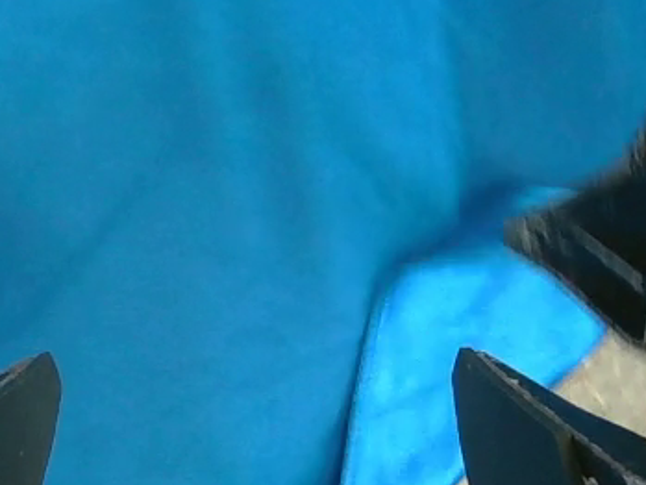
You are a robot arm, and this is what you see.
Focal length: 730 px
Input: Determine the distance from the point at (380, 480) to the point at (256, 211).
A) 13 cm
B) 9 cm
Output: A
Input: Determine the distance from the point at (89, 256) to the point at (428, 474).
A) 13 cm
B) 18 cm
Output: B
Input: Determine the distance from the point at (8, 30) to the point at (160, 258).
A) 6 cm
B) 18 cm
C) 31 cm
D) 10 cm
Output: D
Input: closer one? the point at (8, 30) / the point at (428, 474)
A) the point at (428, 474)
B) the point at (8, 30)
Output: B
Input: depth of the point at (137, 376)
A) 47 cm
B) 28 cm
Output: B
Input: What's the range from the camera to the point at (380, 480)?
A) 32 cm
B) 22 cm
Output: A
